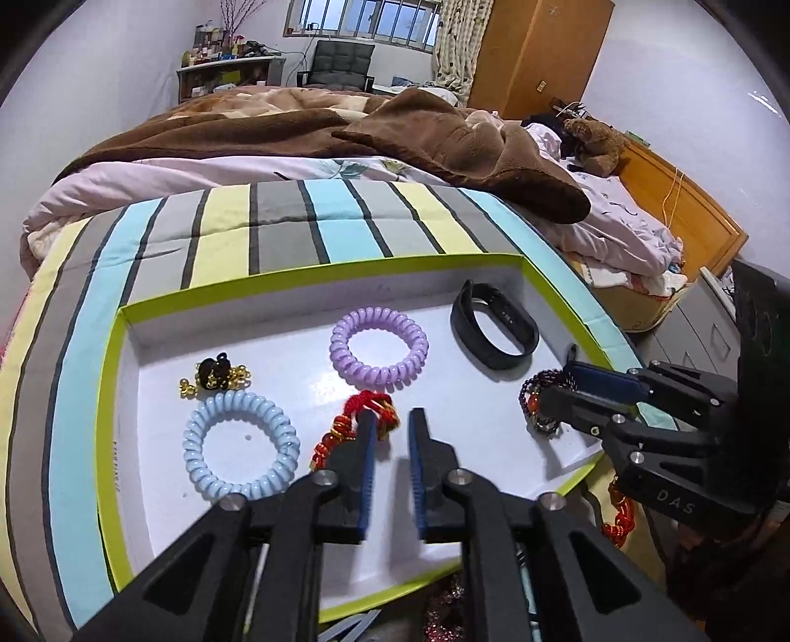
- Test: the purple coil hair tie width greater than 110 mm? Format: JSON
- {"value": false}
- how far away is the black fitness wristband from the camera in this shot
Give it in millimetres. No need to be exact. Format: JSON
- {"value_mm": 196}
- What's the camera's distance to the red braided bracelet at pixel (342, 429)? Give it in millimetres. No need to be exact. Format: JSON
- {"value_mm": 122}
